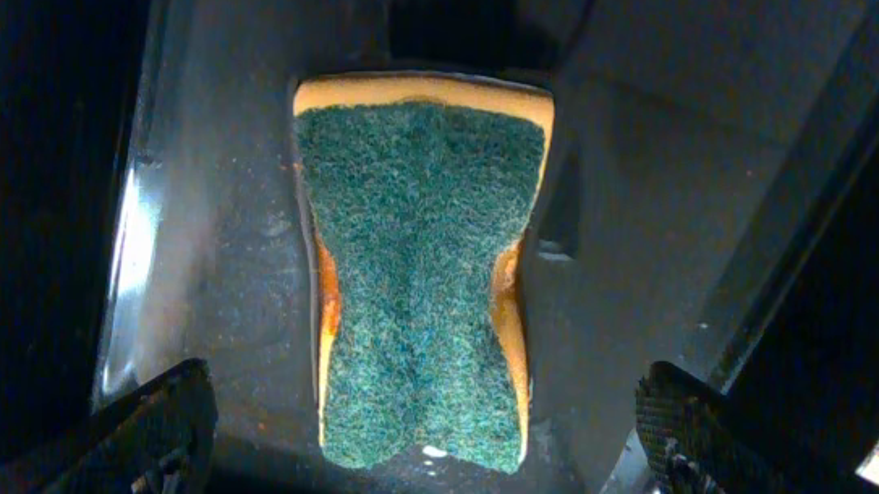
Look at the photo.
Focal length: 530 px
**Current distance from fingertips to the sponge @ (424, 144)? In cm, please. Tell me briefly.**
Close to 4.7 cm.

